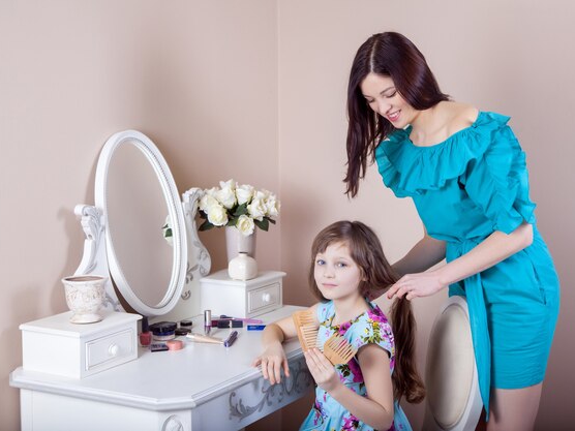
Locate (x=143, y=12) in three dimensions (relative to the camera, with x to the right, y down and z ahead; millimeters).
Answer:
(-481, -675, 2278)

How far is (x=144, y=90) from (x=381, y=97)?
86 cm

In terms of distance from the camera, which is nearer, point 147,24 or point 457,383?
point 457,383

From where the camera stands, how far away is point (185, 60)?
2.49m

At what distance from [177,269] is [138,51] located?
732 millimetres

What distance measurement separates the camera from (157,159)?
2261mm

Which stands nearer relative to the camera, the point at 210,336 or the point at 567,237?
the point at 210,336

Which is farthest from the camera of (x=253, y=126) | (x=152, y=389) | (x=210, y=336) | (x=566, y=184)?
(x=253, y=126)

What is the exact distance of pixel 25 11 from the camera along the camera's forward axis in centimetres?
186

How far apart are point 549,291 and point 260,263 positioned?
1458 millimetres

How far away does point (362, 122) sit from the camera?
6.64ft

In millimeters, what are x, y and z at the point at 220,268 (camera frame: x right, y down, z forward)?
(-266, 210, 2727)

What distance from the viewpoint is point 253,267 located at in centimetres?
236

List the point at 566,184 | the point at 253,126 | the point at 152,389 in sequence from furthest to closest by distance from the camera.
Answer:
1. the point at 253,126
2. the point at 566,184
3. the point at 152,389

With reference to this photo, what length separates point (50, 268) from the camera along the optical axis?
76.8 inches

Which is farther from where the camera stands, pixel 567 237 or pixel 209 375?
pixel 567 237

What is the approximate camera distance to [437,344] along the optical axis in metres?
1.90

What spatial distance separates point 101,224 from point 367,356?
33.7 inches

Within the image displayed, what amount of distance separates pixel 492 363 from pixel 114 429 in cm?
98

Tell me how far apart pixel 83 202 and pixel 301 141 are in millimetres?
1264

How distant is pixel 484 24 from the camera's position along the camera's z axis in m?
2.60

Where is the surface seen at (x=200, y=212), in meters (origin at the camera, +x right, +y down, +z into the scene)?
(-0.31, -0.01, 2.41)

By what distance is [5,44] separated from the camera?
5.93 ft
